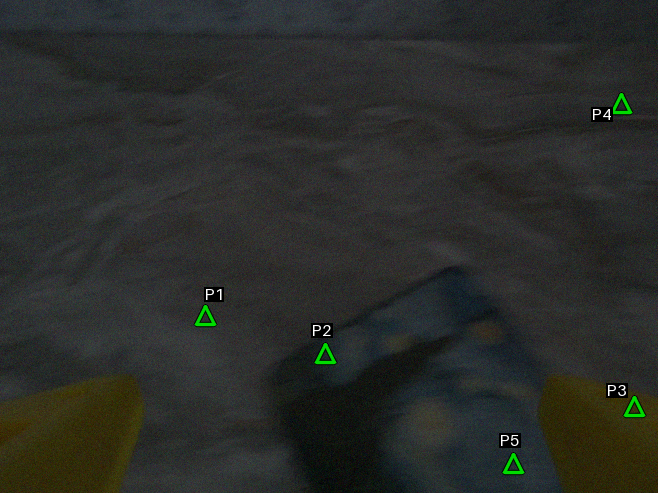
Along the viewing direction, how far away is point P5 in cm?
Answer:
18.1 cm
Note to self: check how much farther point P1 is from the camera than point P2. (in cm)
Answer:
8.2 cm
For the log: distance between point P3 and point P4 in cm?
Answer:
43.6 cm
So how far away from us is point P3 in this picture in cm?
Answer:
7.4 cm
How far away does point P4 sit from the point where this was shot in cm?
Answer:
39.9 cm
